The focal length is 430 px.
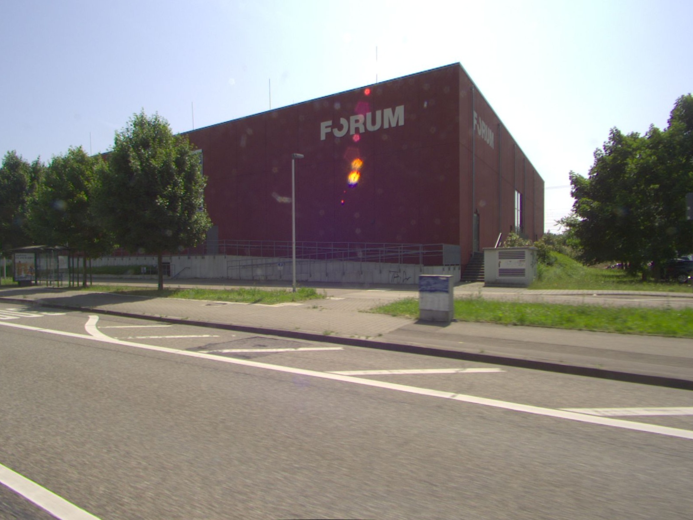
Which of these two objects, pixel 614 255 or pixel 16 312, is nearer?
pixel 16 312

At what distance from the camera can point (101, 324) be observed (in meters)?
11.4

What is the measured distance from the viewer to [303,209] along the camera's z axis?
30.3 m

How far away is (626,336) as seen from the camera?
864 centimetres

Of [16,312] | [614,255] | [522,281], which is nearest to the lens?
[16,312]

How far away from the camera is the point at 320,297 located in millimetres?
16368

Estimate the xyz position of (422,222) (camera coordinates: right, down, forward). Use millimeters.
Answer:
(4567, -2175, 25889)

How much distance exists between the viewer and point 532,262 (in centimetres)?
2101

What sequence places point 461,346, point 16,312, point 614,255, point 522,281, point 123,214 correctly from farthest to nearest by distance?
point 614,255
point 522,281
point 123,214
point 16,312
point 461,346

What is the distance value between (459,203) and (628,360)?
18.7 metres

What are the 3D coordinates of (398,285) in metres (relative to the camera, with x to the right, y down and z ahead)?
(2.69, 1.29, 22.38)

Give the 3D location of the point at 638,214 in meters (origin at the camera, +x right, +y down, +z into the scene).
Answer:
(14.94, -2.24, 22.78)

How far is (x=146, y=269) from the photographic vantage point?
3500cm

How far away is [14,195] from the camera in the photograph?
26.6 meters

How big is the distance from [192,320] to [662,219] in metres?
22.8

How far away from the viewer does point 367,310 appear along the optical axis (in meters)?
12.5

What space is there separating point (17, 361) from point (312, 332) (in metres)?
5.49

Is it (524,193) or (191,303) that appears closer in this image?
(191,303)

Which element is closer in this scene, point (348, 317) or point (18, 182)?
point (348, 317)

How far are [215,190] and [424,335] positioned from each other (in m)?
29.3

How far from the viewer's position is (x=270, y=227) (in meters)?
31.8

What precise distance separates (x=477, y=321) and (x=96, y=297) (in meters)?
16.4

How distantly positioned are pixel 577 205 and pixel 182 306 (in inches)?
946
